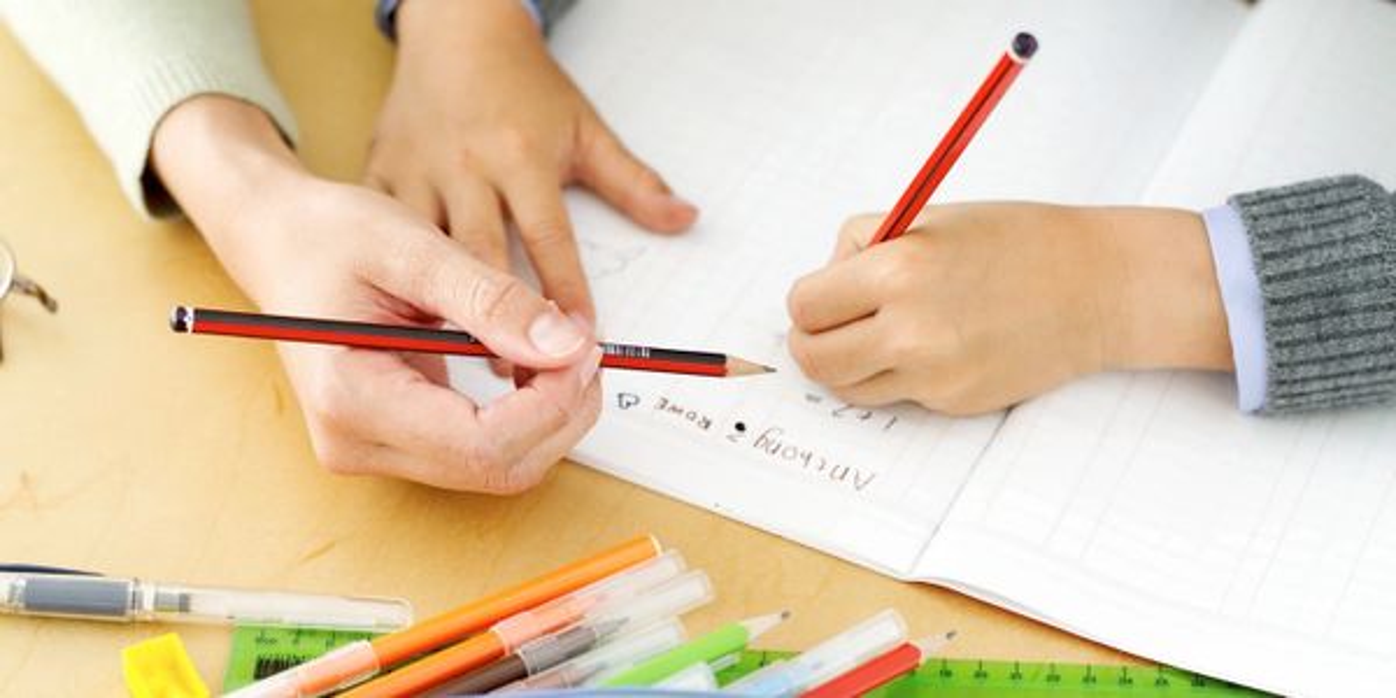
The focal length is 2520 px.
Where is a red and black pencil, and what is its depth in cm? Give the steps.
Position in the image: (436, 343)
Endpoints: (171, 319), (771, 371)
Span in the image = sqrt((771 - 171)**2 + (371 - 319)**2) = 602 px
Physical span ~ 17.0 cm
Depth = focal length * physical span / span in the image = 2520 * 17.0 / 602 = 71.2 cm
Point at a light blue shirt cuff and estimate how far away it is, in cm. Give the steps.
Position in the image: (1241, 303)
Endpoints: (1224, 205), (1257, 408)
Span in the image = sqrt((1257 - 1224)**2 + (408 - 205)**2) = 206 px
Physical span ~ 6.3 cm
Depth = focal length * physical span / span in the image = 2520 * 6.3 / 206 = 77.1 cm
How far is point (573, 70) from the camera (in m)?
0.887
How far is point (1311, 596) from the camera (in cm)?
72.6
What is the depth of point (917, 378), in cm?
76.4
